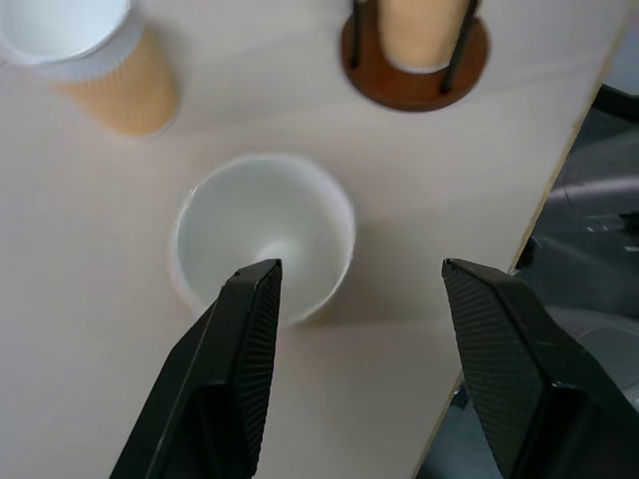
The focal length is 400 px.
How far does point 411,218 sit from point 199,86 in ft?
0.61

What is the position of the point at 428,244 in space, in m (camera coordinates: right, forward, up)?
(0.068, 0.246, -0.002)

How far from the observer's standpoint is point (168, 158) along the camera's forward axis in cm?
27.9

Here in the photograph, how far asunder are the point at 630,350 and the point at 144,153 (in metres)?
0.39

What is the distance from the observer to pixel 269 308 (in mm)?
86

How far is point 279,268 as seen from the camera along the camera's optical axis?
0.336 feet

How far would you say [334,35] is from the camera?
29.6 centimetres

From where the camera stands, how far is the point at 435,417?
0.722ft

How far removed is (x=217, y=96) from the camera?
291 millimetres

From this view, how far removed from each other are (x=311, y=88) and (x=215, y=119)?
0.240 feet

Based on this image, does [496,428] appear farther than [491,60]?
No

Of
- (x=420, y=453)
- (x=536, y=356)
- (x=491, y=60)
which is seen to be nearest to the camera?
(x=536, y=356)

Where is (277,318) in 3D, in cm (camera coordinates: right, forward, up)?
(-1.0, 9.4, -1.8)

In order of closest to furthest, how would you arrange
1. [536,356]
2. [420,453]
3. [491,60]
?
[536,356], [420,453], [491,60]

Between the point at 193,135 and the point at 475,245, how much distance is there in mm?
208

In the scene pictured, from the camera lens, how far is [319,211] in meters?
0.20

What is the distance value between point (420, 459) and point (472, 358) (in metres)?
0.16

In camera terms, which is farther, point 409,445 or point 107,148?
point 107,148

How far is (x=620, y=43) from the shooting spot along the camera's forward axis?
27.3cm

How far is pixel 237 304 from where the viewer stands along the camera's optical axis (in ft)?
0.24

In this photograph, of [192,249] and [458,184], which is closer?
[192,249]

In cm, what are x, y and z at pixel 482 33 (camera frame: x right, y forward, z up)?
(11.6, 27.6, 14.8)

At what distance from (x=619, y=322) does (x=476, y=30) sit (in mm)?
258
